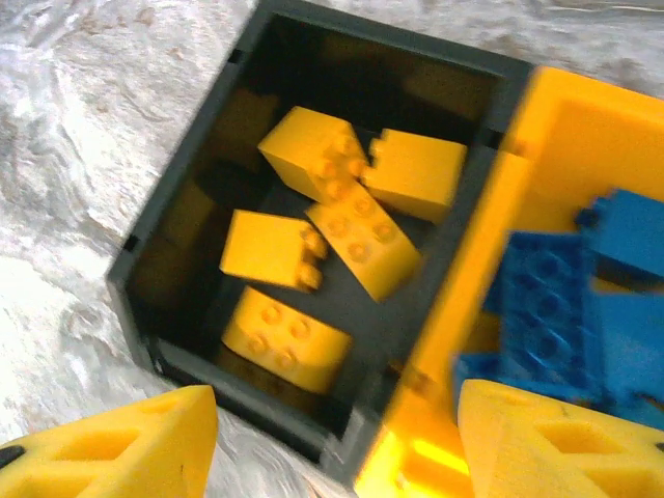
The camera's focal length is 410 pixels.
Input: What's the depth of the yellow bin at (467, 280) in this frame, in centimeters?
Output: 13 cm
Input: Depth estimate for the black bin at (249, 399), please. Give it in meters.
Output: 0.17 m
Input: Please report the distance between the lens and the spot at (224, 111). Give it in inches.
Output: 7 in
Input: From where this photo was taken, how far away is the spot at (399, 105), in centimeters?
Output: 20 cm
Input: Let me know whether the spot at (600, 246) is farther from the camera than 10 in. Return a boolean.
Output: false
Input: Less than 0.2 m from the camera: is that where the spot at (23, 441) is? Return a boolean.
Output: true
